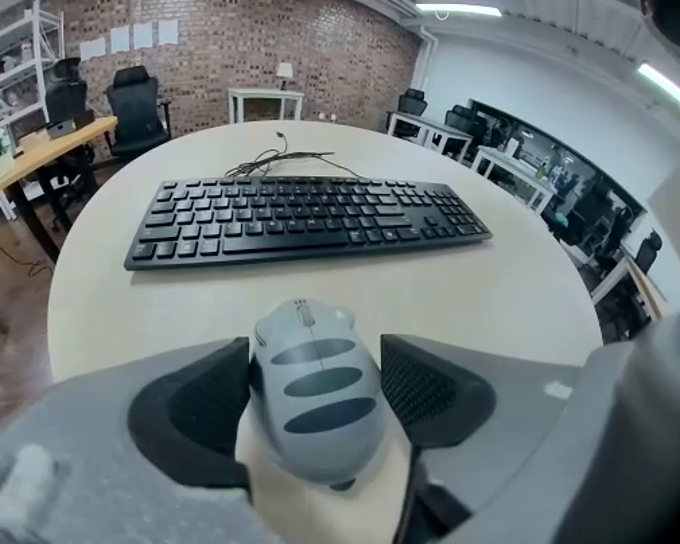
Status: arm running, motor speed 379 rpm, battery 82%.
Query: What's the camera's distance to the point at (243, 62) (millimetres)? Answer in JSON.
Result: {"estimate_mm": 1477}
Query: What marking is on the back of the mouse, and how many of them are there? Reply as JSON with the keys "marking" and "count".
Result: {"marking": "dark oval stripes", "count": 3}
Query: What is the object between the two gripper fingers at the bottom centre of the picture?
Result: It is a grey computer mouse.
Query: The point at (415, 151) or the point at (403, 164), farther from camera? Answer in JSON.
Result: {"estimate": "point at (415, 151)"}
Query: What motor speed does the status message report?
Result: 379 rpm
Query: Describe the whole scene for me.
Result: A gripper is reaching over a pale round table in an office-like room, with a mouse between its fingers and a black keyboard lying beyond it. Behind the table are desks, dark office chairs and a small white table with a lamp. One wall is brick and another is plain white, with bright strip lights on the ceiling.
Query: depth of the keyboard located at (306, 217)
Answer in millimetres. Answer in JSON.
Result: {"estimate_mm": 188}
